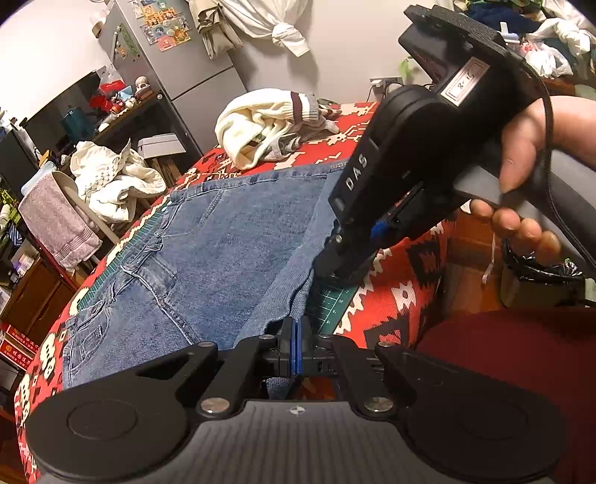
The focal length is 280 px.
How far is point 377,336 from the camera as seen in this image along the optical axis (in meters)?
0.19

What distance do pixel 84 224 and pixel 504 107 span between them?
1.11m

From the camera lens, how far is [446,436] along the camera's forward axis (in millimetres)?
45

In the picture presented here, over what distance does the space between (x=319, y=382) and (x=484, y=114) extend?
186mm

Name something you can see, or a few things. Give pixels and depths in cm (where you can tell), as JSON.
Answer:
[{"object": "cream sweater", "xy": [268, 123], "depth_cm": 43.4}, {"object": "dark red seat", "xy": [503, 354]}, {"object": "towel", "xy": [56, 223]}, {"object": "red patterned cloth", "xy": [391, 279], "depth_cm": 22.0}, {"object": "black bin bag", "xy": [536, 276], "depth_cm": 42.3}, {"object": "green cutting mat", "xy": [335, 298], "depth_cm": 22.7}]

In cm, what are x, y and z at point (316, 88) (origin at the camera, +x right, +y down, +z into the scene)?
(10.5, -100.6, 139.9)

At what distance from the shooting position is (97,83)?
3.858ft

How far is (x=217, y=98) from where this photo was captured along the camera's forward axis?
56.78 inches

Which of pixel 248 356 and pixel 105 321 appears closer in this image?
pixel 248 356

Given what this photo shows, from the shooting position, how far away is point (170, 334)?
248mm

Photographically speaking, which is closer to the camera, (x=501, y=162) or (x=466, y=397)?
(x=466, y=397)

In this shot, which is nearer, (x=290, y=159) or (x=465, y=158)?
(x=465, y=158)

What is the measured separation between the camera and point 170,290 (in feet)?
0.96

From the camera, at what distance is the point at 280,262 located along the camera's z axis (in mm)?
267

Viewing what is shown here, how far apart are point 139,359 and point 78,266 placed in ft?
3.33

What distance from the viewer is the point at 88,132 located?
3.359ft

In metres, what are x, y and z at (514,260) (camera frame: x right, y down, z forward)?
(0.468, -0.002, 0.465)

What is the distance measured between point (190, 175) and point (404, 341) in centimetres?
56.4
